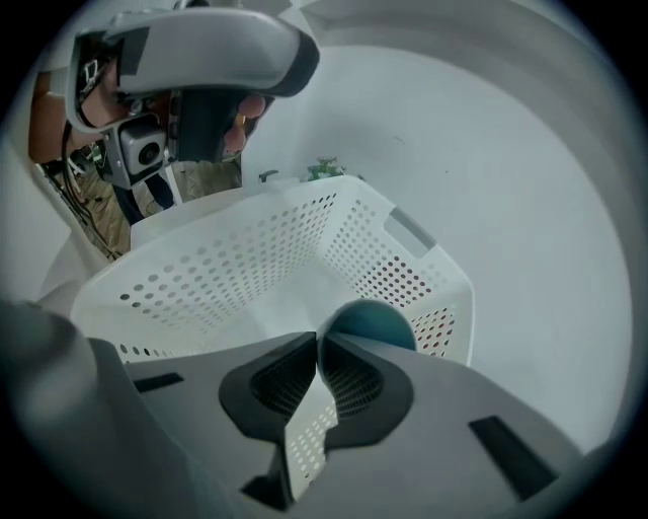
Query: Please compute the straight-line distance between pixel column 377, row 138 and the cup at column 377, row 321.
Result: 556 millimeters
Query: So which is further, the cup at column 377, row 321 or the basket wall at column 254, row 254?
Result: the basket wall
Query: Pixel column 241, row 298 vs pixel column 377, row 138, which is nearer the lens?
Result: pixel column 241, row 298
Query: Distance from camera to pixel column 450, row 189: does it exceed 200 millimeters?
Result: yes
